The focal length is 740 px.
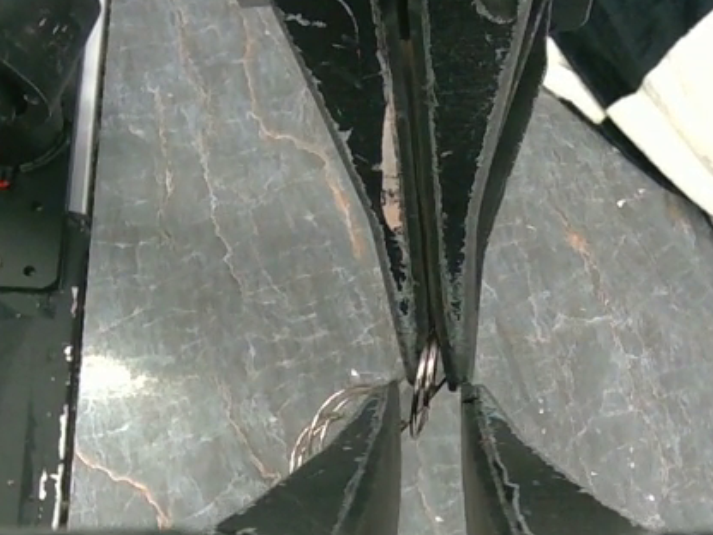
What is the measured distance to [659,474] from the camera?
1.624 ft

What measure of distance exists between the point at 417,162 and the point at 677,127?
47.9 cm

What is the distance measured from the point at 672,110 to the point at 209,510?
1.383ft

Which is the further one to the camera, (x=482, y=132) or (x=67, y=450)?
(x=67, y=450)

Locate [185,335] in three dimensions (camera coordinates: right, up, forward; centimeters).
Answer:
(-10.1, -4.1, 45.7)

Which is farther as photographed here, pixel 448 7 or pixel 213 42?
pixel 213 42

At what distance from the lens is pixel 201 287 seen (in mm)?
469

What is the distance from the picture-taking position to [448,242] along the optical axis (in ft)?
0.43

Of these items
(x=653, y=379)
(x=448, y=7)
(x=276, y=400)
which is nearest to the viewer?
(x=448, y=7)

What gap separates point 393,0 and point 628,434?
1.503 ft

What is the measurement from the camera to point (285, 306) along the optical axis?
18.76 inches

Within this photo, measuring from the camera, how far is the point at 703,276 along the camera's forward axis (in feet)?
1.84

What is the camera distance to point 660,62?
0.53 meters

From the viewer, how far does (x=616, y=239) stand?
0.55 meters

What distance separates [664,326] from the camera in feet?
1.76

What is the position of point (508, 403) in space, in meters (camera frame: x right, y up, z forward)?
(0.103, -0.092, 0.488)

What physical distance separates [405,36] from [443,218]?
3.1cm

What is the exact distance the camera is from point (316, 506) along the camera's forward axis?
8.5 centimetres

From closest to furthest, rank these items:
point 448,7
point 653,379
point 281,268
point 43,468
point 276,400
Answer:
point 448,7
point 43,468
point 276,400
point 281,268
point 653,379

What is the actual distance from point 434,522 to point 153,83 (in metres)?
0.34

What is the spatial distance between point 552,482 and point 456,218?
0.05 m

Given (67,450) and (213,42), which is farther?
(213,42)

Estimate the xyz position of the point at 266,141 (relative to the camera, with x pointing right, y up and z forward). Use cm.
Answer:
(-5.8, 8.4, 51.3)
